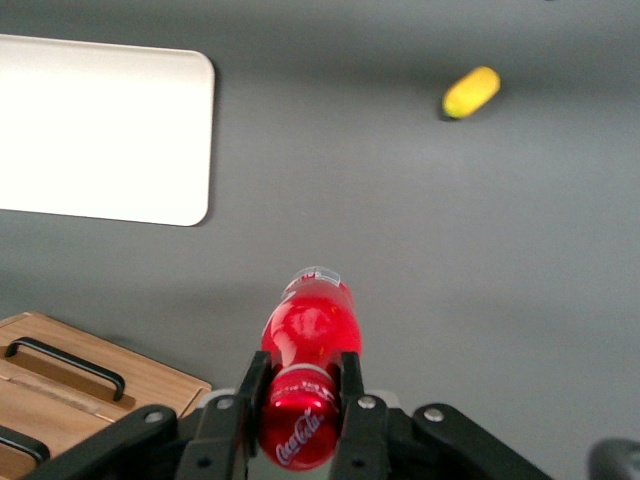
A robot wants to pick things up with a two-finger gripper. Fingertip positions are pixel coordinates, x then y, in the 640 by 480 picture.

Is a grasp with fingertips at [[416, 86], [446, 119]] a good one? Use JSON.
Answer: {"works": false, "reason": "slips"}

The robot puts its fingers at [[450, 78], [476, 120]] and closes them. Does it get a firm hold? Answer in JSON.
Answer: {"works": true}

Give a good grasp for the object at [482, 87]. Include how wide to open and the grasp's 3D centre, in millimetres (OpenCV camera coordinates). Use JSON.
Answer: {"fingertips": [[454, 78], [481, 112]], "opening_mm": 64, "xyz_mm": [212, -214, 566]}

